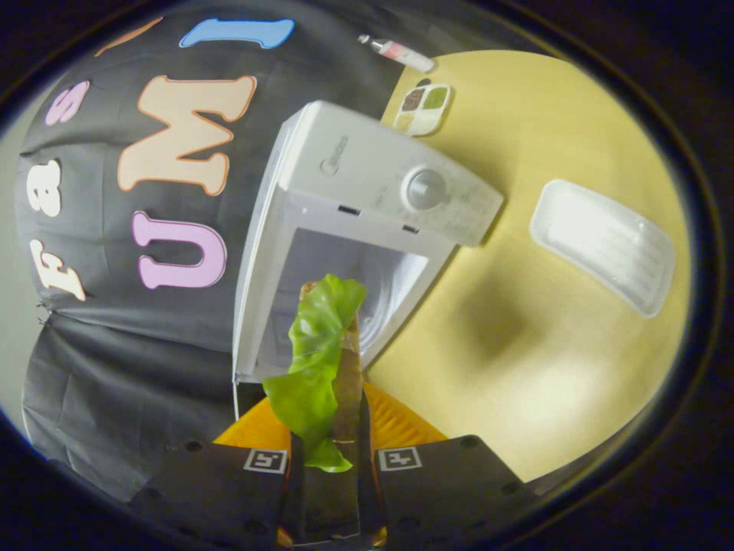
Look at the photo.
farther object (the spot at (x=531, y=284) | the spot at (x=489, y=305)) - the spot at (x=489, y=305)
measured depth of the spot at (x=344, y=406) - 3.9 inches
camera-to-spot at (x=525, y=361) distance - 8.5 inches
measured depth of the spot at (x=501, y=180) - 10.4 inches
